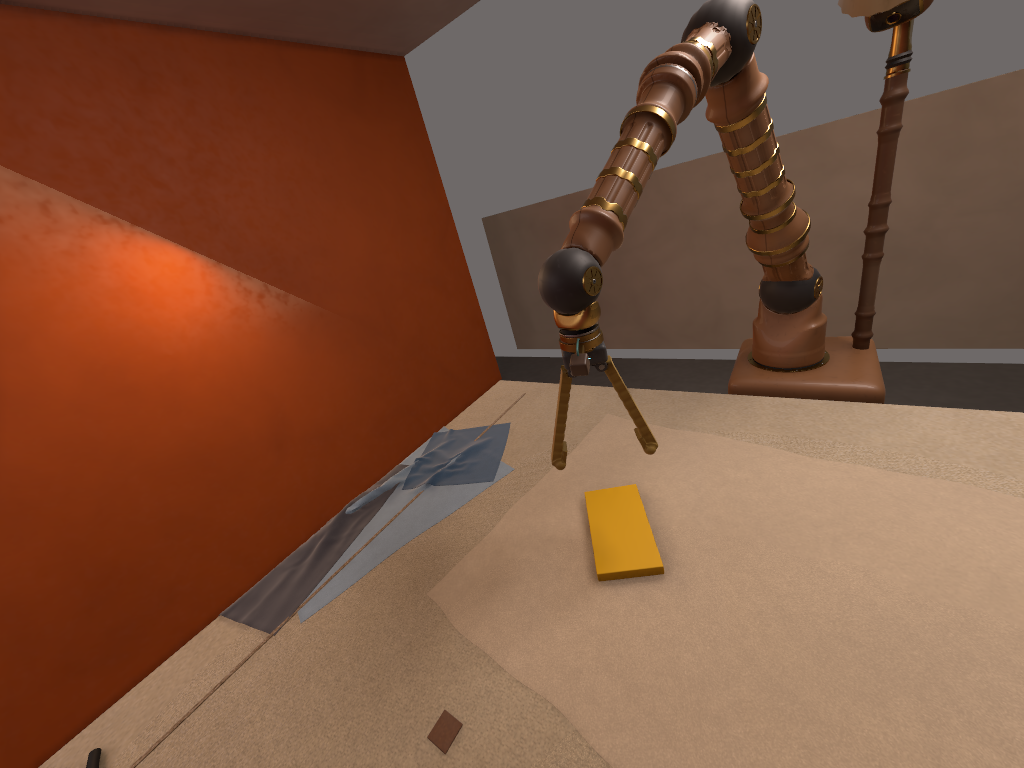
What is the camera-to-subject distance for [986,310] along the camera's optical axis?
79.71 inches

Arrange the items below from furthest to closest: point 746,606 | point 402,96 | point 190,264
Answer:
1. point 402,96
2. point 190,264
3. point 746,606

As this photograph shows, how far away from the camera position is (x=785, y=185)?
2.857ft

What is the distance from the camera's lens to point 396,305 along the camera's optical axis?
2515 mm

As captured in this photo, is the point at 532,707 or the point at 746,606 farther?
the point at 746,606

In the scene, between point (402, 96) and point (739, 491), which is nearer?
point (739, 491)

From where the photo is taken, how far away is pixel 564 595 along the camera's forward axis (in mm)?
712

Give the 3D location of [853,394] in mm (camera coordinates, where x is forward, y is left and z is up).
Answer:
(1020, -907, -28)

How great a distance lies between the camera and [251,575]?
1923mm

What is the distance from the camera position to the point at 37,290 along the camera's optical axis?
4.402 feet

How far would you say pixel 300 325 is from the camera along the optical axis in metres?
2.045

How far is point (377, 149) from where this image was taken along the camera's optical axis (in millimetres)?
2346

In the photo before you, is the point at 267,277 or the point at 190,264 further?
the point at 267,277

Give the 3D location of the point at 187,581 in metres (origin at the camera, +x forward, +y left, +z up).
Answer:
(1.720, 1.453, -0.884)

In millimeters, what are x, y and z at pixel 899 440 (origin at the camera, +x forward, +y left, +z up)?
(828, -835, -122)

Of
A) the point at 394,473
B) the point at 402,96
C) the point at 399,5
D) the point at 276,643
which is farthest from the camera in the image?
the point at 402,96

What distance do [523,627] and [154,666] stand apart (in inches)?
78.25

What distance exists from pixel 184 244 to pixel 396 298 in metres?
1.081

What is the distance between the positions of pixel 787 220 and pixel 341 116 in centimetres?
232.2

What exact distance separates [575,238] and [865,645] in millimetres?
698

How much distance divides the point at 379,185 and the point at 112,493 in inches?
79.24

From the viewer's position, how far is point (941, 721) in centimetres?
45.2

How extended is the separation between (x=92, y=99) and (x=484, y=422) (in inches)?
73.89
